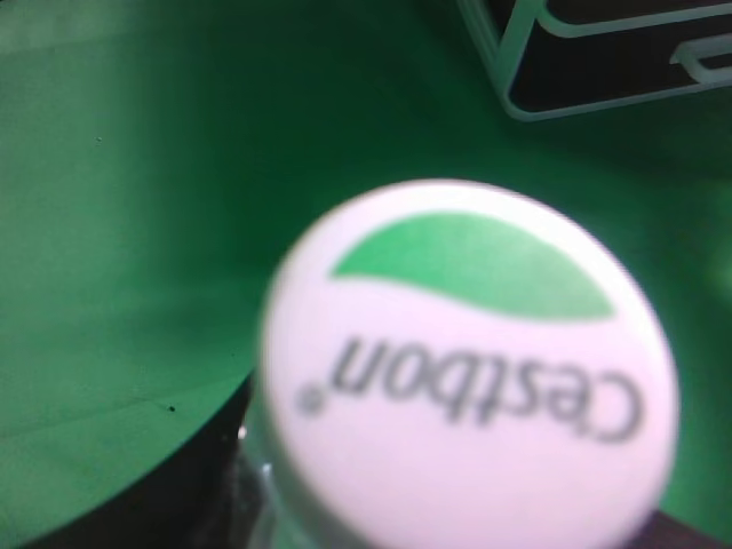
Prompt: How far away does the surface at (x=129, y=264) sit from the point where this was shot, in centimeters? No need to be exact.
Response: Roughly 41 centimeters from the viewpoint.

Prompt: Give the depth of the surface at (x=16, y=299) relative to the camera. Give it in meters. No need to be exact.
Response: 0.40 meters or so.

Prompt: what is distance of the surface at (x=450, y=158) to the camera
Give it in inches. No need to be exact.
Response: Estimated at 18 inches.

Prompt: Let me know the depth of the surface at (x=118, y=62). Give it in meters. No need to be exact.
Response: Approximately 0.49 meters.

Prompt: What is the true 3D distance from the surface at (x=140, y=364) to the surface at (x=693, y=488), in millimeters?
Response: That's roughly 367 millimeters.

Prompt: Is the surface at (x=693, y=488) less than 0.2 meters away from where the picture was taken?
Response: No

